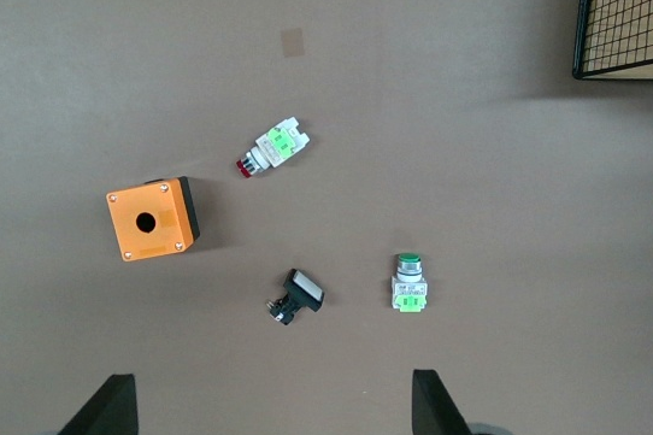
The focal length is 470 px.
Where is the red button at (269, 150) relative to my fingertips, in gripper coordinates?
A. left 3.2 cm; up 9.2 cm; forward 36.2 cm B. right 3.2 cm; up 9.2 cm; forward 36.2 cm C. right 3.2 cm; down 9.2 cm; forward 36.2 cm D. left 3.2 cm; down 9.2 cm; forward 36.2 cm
A
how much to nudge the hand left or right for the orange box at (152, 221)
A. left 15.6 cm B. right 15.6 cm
A
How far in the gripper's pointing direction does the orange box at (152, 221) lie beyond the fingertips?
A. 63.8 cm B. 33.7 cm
B
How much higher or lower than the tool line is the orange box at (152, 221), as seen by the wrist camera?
Up 1.6 cm
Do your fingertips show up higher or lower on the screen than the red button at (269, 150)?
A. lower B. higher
A
